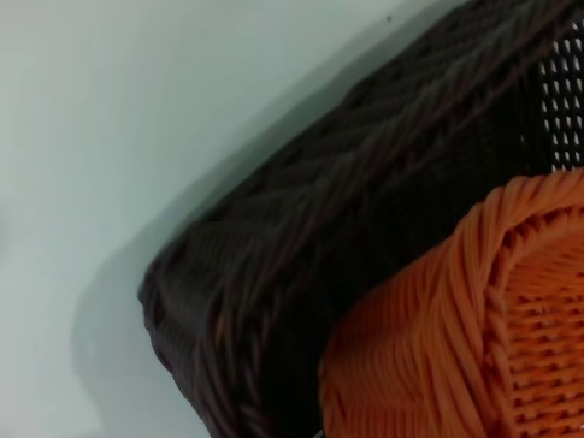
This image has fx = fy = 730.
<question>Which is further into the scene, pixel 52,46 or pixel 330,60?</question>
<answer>Pixel 330,60.</answer>
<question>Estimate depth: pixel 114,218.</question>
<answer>About 24.9 cm.</answer>
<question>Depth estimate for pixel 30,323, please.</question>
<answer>About 24.4 cm.</answer>
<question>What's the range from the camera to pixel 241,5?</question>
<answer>About 25.3 cm.</answer>
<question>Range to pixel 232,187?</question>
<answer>About 27.0 cm.</answer>
